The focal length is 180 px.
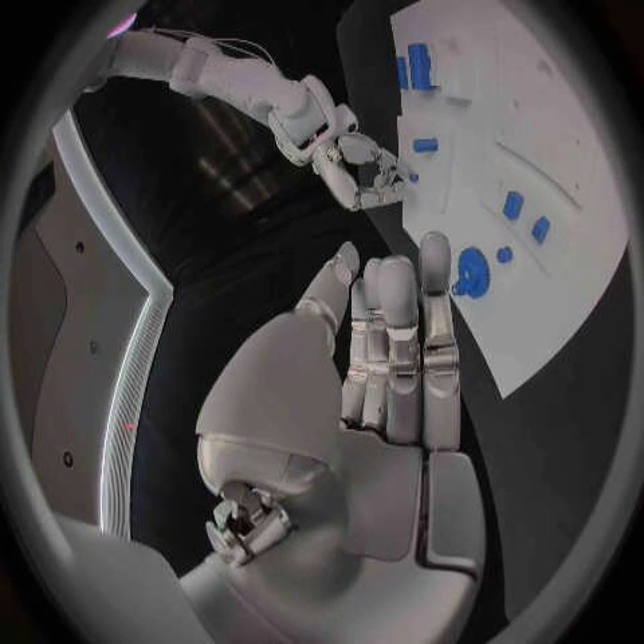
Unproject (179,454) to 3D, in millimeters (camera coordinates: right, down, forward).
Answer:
(-870, 619, 779)

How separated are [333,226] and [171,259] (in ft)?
4.992

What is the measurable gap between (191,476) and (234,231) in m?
1.391

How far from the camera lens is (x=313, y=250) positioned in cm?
109.6

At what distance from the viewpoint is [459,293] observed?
23.8cm

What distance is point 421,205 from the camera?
296 mm

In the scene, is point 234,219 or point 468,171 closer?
point 468,171

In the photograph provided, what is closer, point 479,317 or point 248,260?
point 479,317

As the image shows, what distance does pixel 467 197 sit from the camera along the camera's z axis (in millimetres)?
178

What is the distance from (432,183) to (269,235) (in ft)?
4.294

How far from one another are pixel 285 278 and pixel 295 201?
50.6 centimetres

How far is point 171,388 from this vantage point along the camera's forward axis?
39.93 inches

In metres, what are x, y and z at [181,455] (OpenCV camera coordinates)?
(-0.839, 0.614, 0.770)

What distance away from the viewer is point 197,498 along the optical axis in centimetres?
64.7

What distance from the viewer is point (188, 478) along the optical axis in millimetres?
703

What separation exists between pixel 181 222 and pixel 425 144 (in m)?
1.632

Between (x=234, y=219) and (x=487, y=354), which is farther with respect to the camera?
(x=234, y=219)

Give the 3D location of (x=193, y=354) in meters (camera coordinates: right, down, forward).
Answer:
(-0.905, 0.168, 1.066)

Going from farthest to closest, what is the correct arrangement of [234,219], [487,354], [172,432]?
1. [234,219]
2. [172,432]
3. [487,354]

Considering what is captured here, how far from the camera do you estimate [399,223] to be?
440 mm

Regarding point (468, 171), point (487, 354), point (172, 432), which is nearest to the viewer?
point (468, 171)

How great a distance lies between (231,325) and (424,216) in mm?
1091

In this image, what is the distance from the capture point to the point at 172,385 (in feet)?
3.345
